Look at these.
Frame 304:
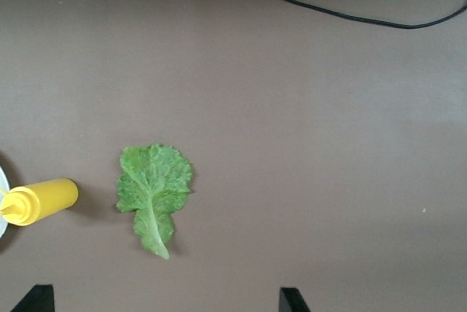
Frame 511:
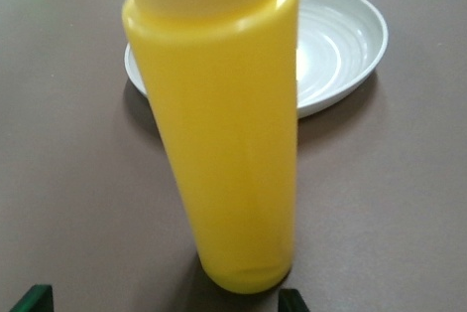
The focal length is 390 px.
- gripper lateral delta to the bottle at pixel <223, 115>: 0.7 inches right
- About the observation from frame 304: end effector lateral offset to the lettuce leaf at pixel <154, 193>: 1.8 inches left
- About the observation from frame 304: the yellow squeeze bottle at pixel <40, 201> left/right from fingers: 7.0 inches left
